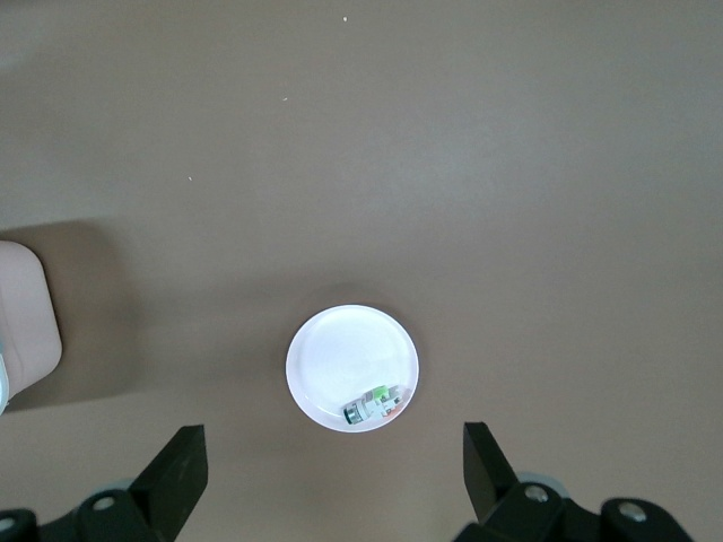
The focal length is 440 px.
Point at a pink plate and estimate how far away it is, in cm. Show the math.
Location: (351, 364)
Edge pixels: (285, 369), (418, 369)
Apparent size = 418 - 285 = 133 px
Real size ~ 18.6 cm
Distance from the camera = focal length * real size / apparent size = 440 * 18.6 / 133 = 61.5 cm
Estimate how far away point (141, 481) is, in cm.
11.5
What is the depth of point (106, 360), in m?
0.63
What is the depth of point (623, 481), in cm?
63.8
